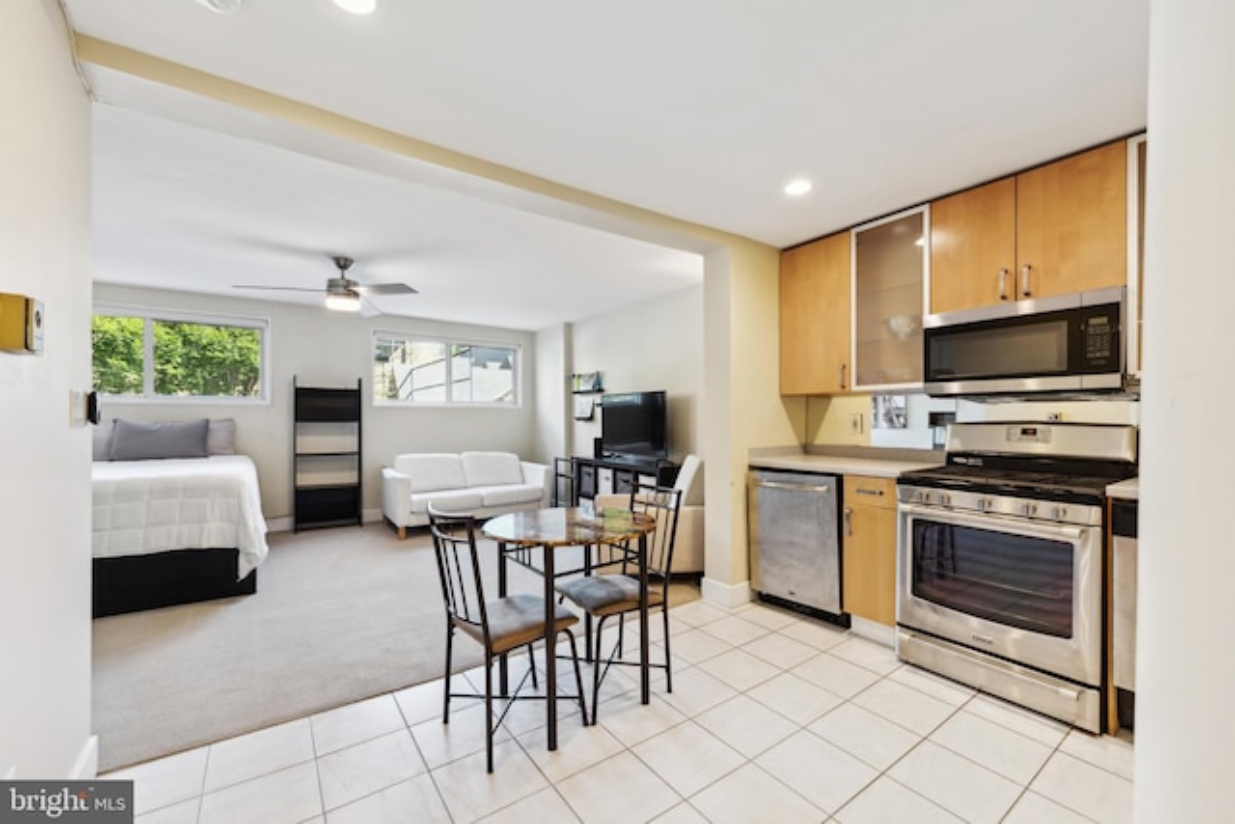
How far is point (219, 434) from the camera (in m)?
5.371
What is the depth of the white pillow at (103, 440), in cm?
478.7
